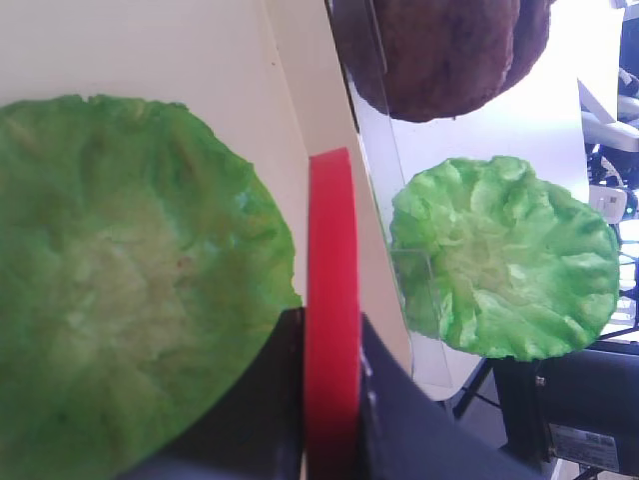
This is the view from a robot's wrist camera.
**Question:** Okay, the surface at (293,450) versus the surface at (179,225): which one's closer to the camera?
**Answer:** surface at (293,450)

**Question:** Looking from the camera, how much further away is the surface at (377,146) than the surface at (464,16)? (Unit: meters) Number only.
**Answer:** 0.043

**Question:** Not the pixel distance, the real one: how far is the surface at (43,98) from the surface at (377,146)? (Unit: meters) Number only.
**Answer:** 0.136

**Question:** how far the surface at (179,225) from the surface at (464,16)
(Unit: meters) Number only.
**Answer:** 0.128

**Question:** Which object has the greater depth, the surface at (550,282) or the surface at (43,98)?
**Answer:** surface at (550,282)

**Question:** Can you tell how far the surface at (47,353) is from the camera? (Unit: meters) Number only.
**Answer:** 0.121

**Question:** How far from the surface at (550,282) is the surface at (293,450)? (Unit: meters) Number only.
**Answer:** 0.212

